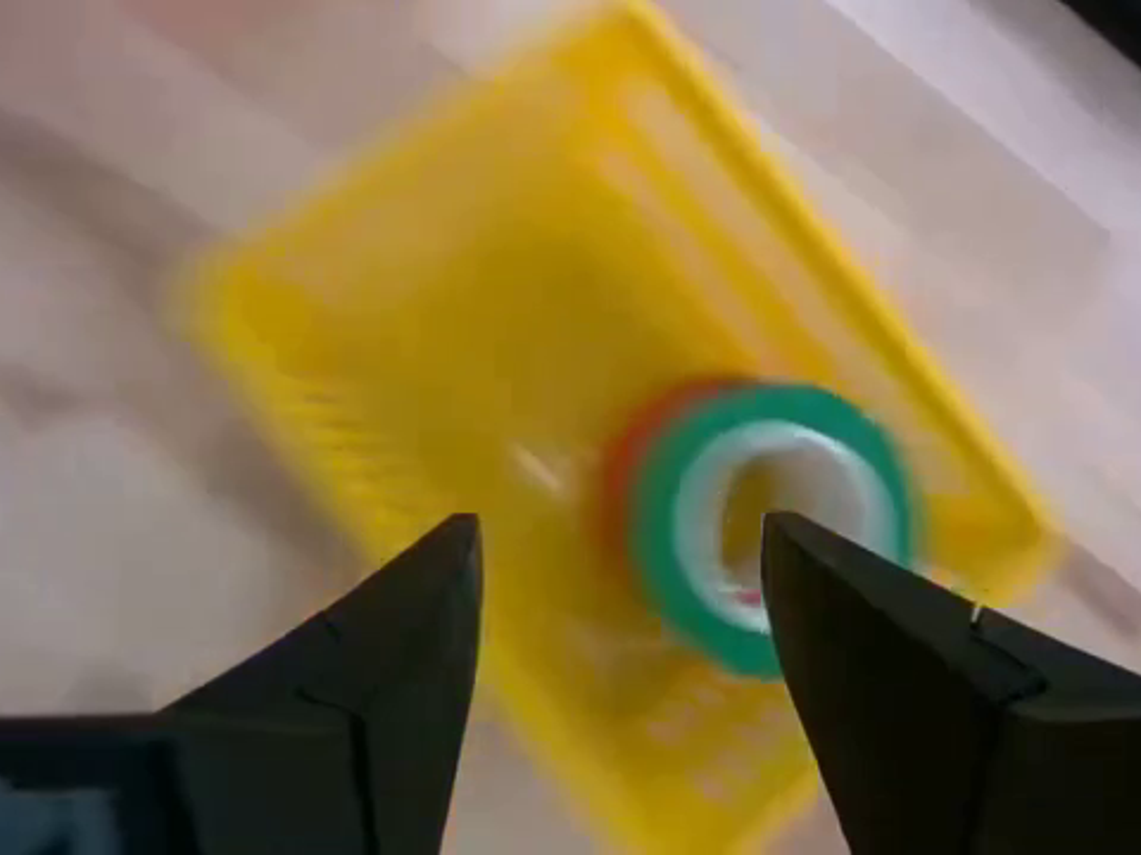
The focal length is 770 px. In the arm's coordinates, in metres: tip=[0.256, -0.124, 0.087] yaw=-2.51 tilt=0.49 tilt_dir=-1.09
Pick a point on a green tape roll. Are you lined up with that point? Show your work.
Green tape roll: pixel (659, 530)
Where the gripper would land: (574, 534)
Offset right in the image ≈ 0.015 m
Offset up in the image ≈ 0.002 m
Image right, in the arm's axes = (cos(yaw), sin(yaw)) = (cos(-2.51), sin(-2.51)) = (-0.807, -0.590)
Image up, in the arm's axes = (-sin(yaw), cos(yaw)) = (0.590, -0.807)
Move = offset right * image right + offset up * image up = 0.015 * (-0.807, -0.590) + 0.002 * (0.590, -0.807) = (-0.011, -0.010) m
New position = tip + move = (0.256, -0.124) + (-0.011, -0.010) = (0.245, -0.134) m
Length of the move = sqrt((-0.011)^2 + (-0.010)^2) = 0.015 m
Lined up (within 0.02 m)? 0.015 < 0.02, so yes
